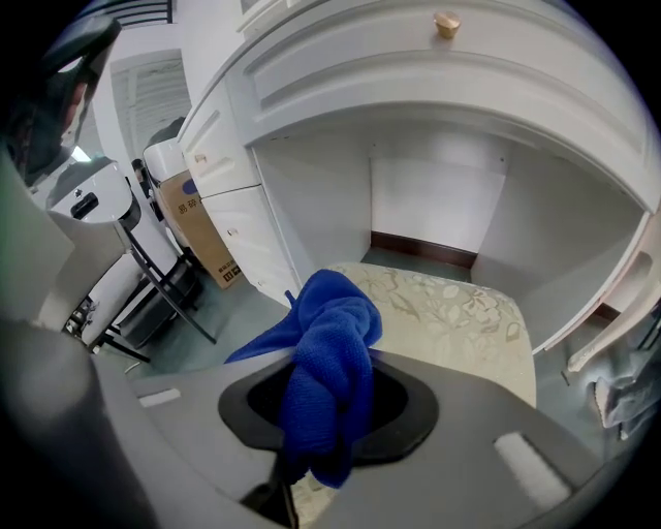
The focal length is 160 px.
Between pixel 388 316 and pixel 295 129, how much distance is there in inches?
11.01

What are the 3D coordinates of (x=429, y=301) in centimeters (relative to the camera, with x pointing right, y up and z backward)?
(9.2, -3.1, -13.1)

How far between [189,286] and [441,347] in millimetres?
1197

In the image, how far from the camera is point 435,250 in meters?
0.73

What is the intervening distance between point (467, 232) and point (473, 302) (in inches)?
28.25

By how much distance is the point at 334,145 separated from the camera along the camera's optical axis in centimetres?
39.1

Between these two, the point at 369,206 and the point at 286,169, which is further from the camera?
the point at 369,206

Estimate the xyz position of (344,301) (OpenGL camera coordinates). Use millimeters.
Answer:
(10, -24, -112)

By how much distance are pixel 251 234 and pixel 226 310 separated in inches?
22.62

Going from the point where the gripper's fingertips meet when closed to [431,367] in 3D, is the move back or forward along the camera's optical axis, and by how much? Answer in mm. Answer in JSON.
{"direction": "back", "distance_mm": 41}

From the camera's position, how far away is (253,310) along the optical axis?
704 millimetres

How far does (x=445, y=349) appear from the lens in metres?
0.10

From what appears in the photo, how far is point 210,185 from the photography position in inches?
13.94

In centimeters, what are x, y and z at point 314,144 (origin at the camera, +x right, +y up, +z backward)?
(-4.1, 31.2, -32.9)

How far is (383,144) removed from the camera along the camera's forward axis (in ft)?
1.79

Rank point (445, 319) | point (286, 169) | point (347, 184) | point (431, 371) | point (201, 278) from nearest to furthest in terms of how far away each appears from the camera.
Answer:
point (431, 371)
point (445, 319)
point (286, 169)
point (347, 184)
point (201, 278)

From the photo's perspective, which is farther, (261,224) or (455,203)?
(455,203)

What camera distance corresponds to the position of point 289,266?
1.333ft

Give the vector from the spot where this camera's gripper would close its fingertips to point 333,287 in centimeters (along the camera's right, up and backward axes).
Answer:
(0.9, 3.8, -1.8)

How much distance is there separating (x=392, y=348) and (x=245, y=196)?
0.38 metres

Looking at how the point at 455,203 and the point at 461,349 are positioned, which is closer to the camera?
the point at 461,349

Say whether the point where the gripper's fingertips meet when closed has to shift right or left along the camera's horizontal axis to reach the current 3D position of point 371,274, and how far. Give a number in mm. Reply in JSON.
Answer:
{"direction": "right", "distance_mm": 52}

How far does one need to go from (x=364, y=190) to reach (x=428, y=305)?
65.4cm

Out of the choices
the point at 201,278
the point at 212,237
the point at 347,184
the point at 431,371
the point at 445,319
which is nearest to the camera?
the point at 431,371

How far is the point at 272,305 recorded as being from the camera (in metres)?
0.71

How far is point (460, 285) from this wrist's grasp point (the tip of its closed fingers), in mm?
153

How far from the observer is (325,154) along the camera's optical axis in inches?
14.87
